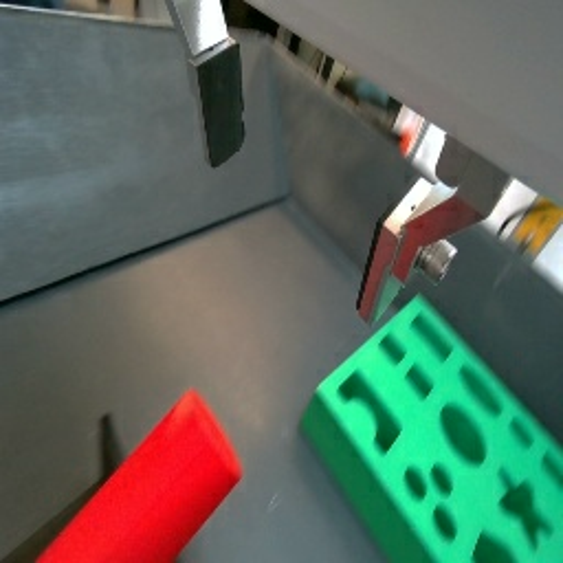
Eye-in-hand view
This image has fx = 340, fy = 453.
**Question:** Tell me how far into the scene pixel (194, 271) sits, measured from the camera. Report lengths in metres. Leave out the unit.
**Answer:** 0.437

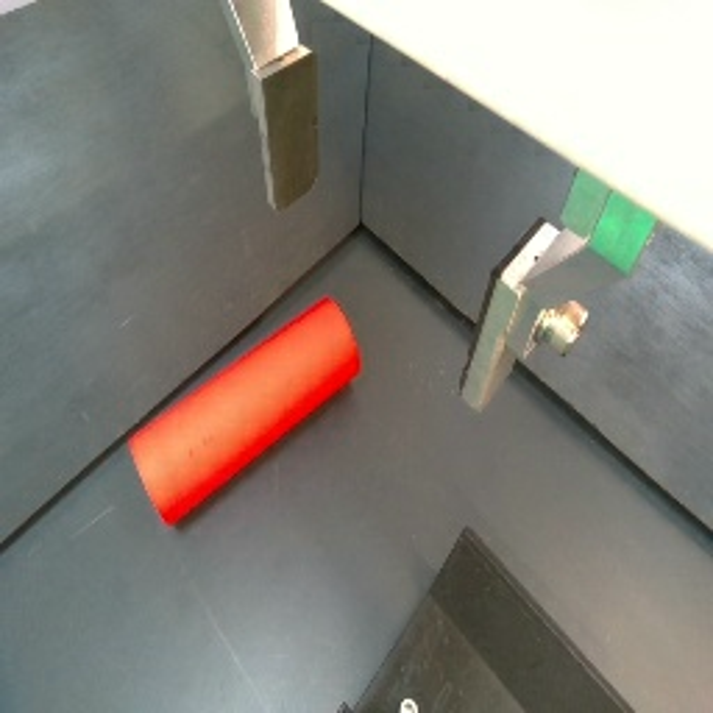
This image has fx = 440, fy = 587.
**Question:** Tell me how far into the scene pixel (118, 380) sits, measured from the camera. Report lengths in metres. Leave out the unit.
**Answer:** 0.310

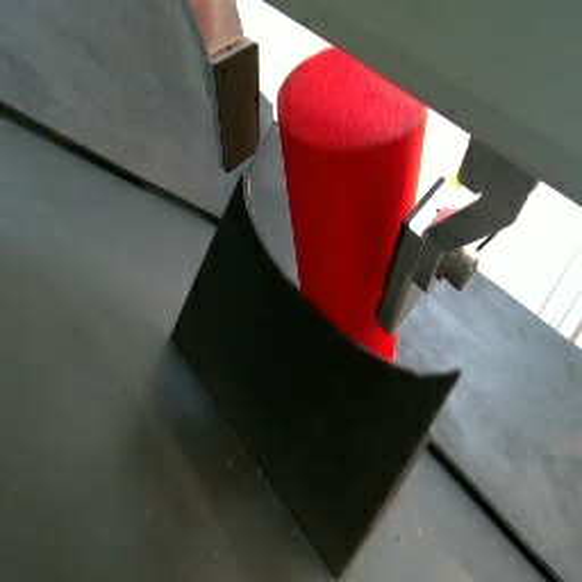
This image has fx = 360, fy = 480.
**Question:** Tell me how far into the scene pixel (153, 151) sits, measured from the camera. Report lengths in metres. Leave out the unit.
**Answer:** 0.388

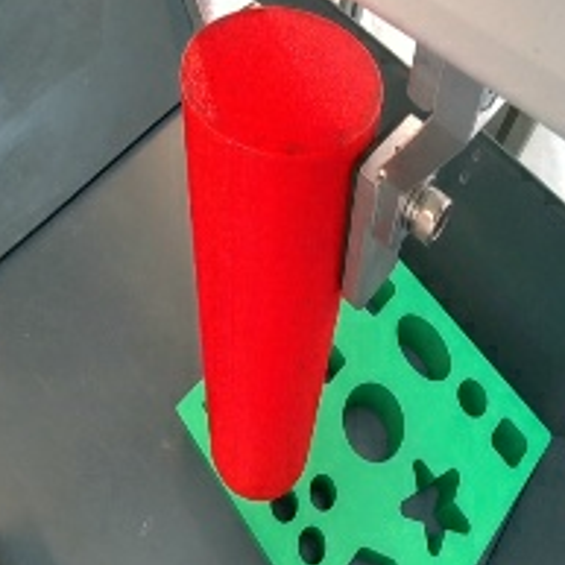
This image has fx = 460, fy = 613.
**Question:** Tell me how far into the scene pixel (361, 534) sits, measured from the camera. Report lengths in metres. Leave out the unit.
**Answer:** 0.352

